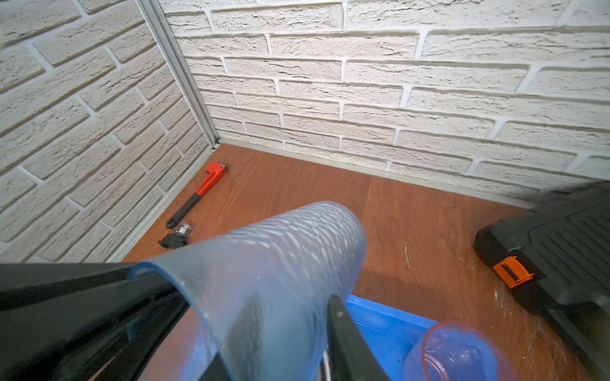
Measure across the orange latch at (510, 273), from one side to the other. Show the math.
Real size ≈ 4.0 cm
Edges: (503, 280), (521, 264)
Size in the image = √((521 − 503)² + (280 − 264)²) = 24 px
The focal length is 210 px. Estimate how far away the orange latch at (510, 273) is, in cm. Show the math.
Distance = focal length × real size / size in the image = 210 × 4.0 / 24 = 35.0 cm
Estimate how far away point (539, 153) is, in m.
0.415
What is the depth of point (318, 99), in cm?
53.6
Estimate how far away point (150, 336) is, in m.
0.092
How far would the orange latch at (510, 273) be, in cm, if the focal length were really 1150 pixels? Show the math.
Distance = focal length × real size / size in the image = 1150 × 4.0 / 24 = 191.7 cm
